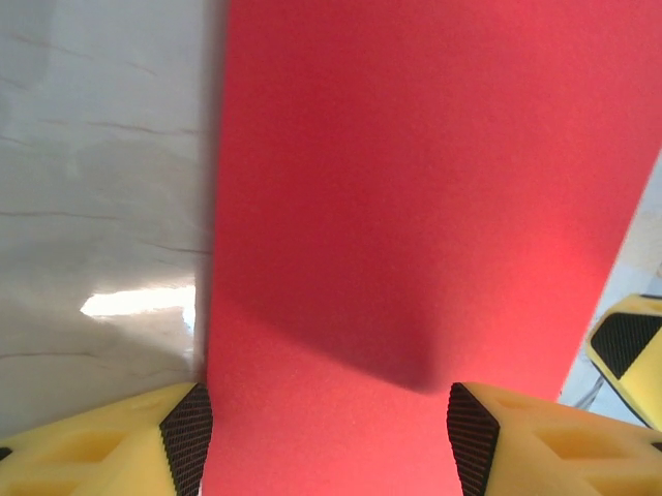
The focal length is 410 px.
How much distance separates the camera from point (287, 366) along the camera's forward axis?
0.321ft

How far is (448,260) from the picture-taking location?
10.5 cm

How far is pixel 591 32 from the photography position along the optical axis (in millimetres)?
96

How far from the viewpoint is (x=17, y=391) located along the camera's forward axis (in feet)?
0.227

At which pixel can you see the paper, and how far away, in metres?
(414,208), 0.096 metres

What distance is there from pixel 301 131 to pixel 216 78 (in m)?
0.018

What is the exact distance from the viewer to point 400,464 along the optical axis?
124 millimetres

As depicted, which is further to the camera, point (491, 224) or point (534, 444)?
point (491, 224)

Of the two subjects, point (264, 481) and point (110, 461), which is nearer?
point (110, 461)

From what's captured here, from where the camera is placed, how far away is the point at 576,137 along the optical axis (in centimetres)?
10.6

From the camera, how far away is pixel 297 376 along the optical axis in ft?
0.328

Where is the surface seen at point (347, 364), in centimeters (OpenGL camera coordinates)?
(0.6, -2.9, -10.4)

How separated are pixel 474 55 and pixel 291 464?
11.1 centimetres

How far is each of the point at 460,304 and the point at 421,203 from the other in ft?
0.109

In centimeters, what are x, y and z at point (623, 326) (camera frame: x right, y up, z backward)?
(11.1, -2.9, -15.0)

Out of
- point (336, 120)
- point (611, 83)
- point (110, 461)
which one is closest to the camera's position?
point (110, 461)

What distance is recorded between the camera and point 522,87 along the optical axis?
95 millimetres

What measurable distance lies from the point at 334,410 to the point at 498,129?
0.082m
